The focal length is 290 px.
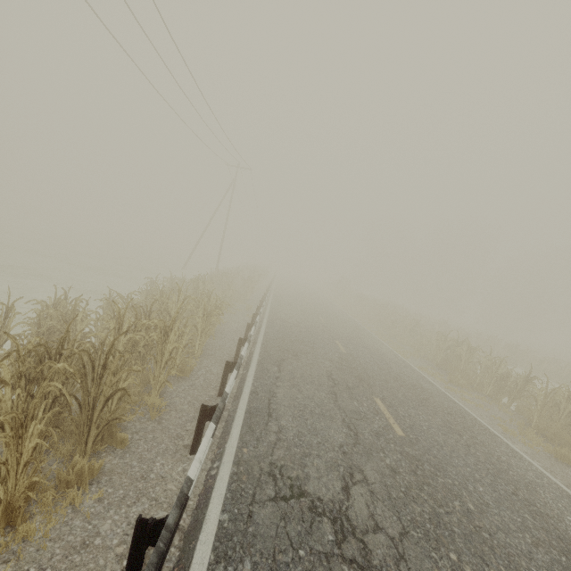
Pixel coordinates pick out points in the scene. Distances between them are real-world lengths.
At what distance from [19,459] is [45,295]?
13.1 meters

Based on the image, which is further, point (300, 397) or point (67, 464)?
point (300, 397)

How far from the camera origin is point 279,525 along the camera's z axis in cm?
358

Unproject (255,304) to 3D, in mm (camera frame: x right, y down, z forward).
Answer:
(-2087, 1340, 19938)

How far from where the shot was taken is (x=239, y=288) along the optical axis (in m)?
23.9

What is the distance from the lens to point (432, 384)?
11.3m

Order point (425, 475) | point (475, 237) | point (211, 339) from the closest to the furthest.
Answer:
point (425, 475) < point (211, 339) < point (475, 237)

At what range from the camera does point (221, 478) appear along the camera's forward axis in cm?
415

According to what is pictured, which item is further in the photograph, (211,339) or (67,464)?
(211,339)

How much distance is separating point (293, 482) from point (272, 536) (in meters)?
0.96

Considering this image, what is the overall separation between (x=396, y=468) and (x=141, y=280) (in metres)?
22.0

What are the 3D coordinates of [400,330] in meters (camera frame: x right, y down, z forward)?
(8.85, 3.48, 22.05)

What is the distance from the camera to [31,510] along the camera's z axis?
323 cm

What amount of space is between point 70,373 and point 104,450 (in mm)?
1265

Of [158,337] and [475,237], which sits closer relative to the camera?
[158,337]

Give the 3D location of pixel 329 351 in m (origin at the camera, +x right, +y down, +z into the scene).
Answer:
(1.84, 2.73, 11.88)

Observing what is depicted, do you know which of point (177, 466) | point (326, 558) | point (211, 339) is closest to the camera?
point (326, 558)

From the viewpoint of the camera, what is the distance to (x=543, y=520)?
486cm

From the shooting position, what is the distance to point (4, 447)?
10.9 ft
